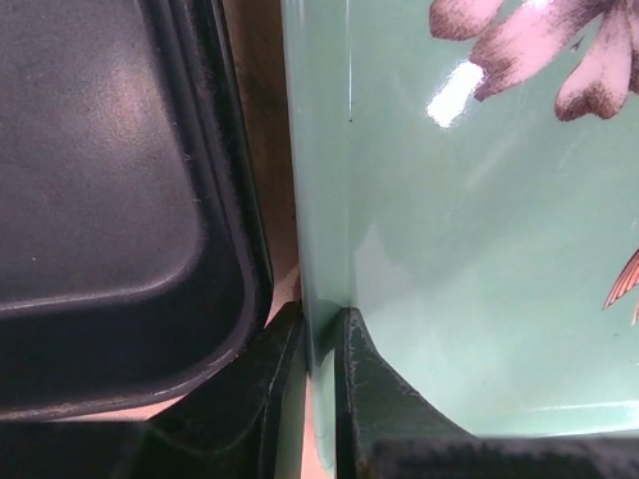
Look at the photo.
(1) In this image, which is closer: the point at 96,9 or the point at 551,291?
Solution: The point at 96,9.
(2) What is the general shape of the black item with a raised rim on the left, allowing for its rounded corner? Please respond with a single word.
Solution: Rectangular
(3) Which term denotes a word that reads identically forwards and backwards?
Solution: A palindrome
(4) Could you estimate how far the mint-green flower-printed tray near 517,299 is from the camera? I need it in inches. A rough figure will do.
Solution: About 6 inches.
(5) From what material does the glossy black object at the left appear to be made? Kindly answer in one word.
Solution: Plastic
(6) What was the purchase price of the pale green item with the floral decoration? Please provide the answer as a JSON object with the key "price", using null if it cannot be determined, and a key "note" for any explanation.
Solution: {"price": null, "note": "The price cannot be determined from the photo."}
